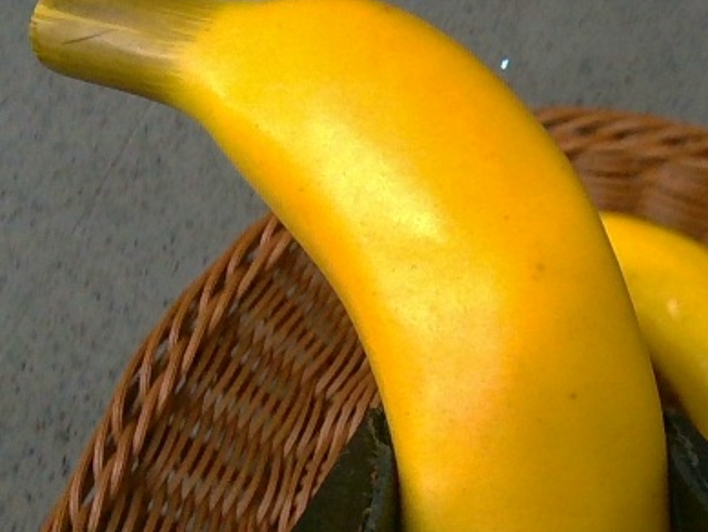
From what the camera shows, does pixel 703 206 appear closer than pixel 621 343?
No

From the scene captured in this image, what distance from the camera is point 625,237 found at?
0.224 m

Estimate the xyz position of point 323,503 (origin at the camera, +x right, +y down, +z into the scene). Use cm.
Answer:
(-0.3, 2.6, 7.9)

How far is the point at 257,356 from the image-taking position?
0.790ft

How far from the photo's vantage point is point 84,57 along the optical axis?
10.9 centimetres

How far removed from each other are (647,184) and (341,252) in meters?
0.174

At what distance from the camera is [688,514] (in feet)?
0.252

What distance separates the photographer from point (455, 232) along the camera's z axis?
81mm

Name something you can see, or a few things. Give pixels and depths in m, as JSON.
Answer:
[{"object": "bright-yellow banana", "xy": [455, 330], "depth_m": 0.079}]

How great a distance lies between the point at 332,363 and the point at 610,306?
7.30 inches

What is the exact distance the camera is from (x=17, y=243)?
0.335m

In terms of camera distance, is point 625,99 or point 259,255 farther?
point 625,99

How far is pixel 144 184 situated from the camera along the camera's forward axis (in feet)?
1.110

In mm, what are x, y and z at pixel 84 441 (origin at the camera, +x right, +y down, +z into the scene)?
(-98, 65, 279)

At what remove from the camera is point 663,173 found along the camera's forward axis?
0.225 m

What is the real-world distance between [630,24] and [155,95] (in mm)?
292

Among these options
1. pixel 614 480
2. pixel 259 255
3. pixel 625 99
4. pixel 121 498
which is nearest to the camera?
pixel 614 480
